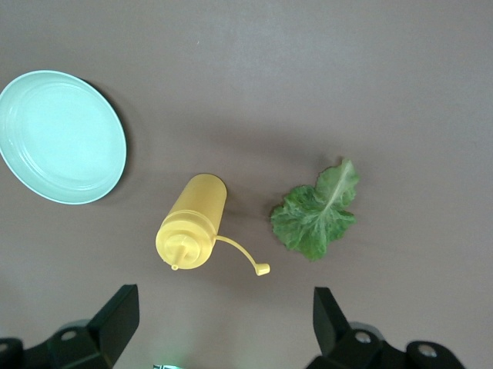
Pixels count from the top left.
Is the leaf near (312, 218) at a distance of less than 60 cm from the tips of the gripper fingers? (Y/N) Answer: Y.
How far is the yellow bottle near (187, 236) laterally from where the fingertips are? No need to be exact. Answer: I'd say 5 cm left.
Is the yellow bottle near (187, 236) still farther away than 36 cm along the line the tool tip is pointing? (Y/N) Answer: N.
